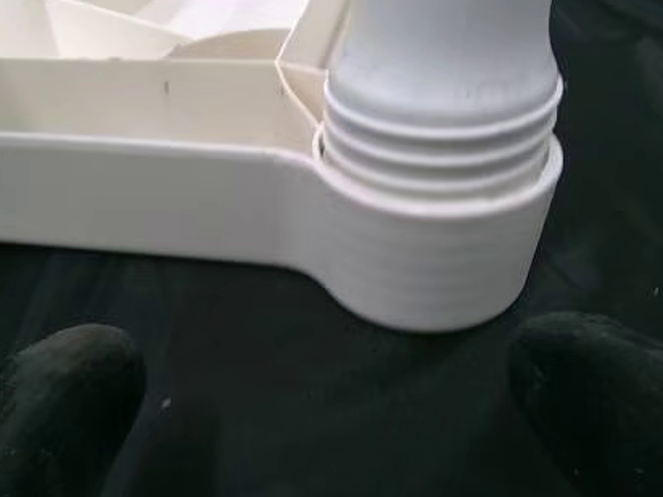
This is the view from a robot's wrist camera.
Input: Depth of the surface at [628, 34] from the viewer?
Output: 28.7 centimeters.
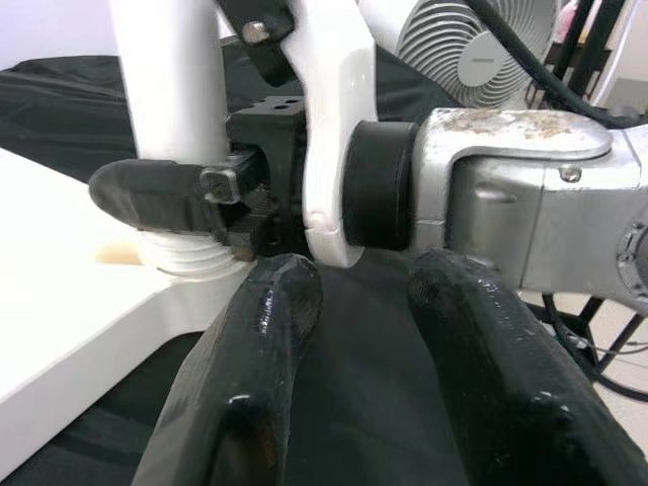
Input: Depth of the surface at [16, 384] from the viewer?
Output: 13.3 centimeters.
